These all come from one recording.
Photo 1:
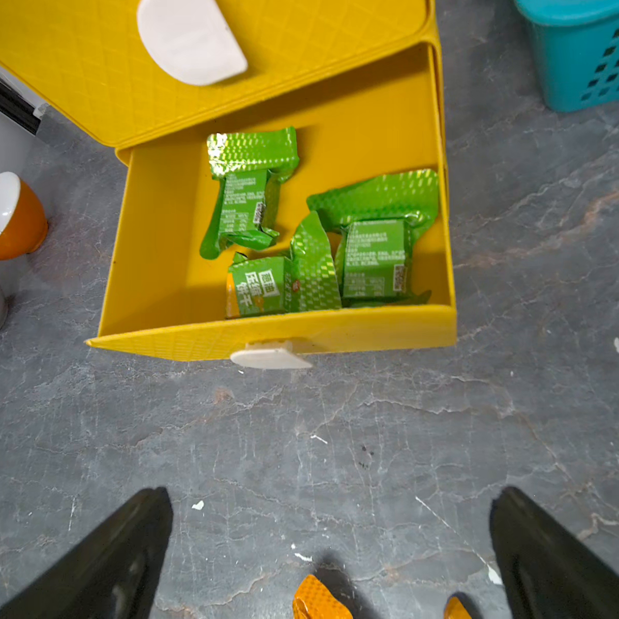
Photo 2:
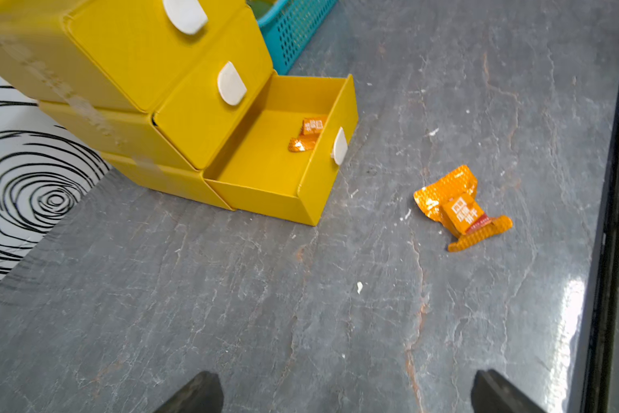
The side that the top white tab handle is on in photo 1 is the left.
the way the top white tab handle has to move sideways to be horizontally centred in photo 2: right.
